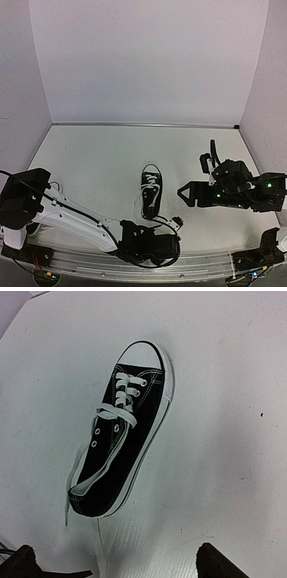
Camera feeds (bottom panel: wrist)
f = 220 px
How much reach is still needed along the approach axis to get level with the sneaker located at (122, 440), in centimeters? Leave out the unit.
16.2
